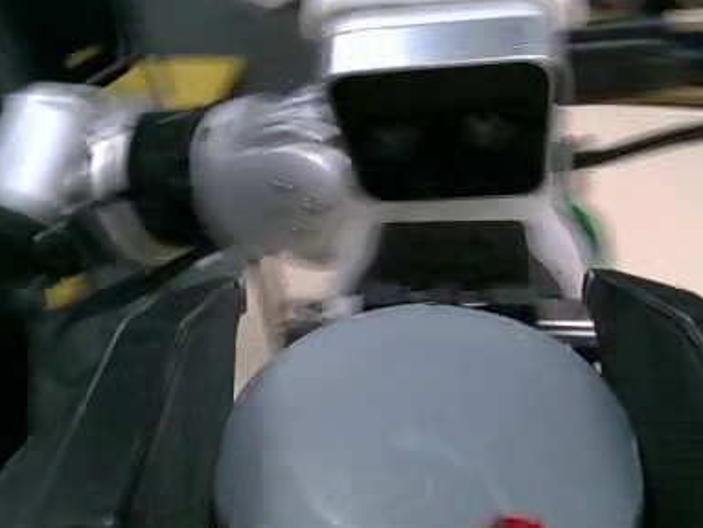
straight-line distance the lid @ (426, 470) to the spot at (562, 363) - 2.4 cm.
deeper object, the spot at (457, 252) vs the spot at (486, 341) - The spot at (457, 252).
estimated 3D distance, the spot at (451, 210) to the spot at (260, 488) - 9.4 cm.
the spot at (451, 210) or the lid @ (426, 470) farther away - The spot at (451, 210).
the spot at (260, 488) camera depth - 7.9 cm.
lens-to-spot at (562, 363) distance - 8.9 cm.
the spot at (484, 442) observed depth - 7.9 cm.
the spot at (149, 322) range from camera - 7.7 cm.
